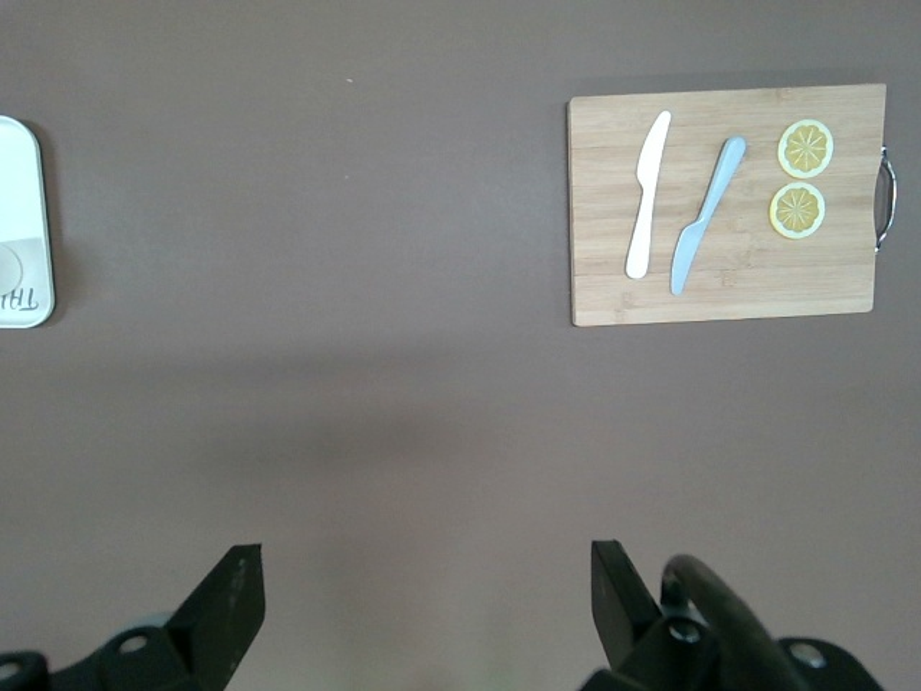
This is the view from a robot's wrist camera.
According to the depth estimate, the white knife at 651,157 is 582 mm from the camera.
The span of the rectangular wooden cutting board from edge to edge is 330 mm.
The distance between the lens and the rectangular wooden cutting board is 602 mm.
